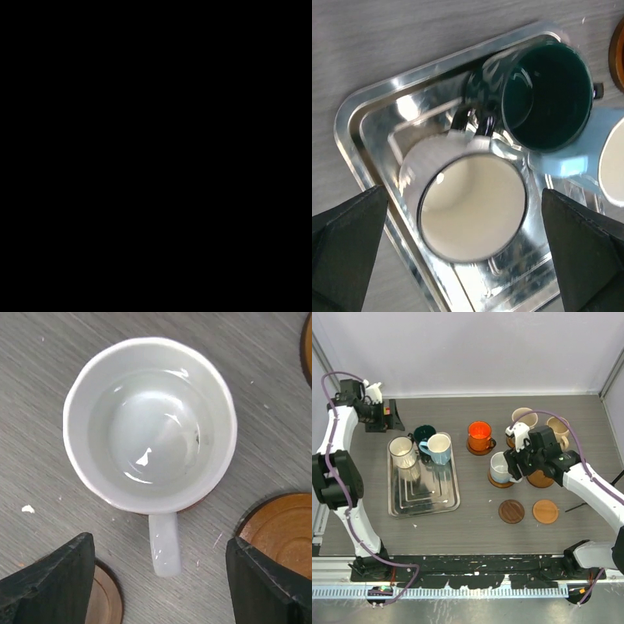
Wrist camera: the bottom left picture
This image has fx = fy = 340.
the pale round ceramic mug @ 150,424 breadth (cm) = 9
